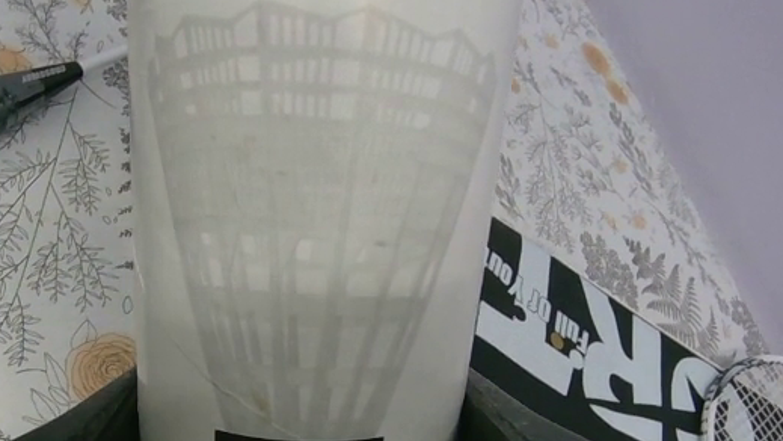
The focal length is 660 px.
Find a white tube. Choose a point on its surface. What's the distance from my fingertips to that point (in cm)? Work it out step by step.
Where the fingertips would meet: at (296, 378), depth: about 14.9 cm
White tube: at (323, 40), depth: about 8.1 cm
Ahead = object depth - fingertip depth = 8.1 - 14.9 = -6.8 cm
Right of the fingertips: about 0.4 cm
Down from the fingertips: about -5.0 cm
Distance = sqrt(ahead^2 + right^2 + down^2) = sqrt((-6.8)^2 + 0.4^2 + (-5.0)^2) = 8.4 cm
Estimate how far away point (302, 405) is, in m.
0.095
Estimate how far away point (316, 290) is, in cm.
9.0
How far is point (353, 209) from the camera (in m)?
0.087
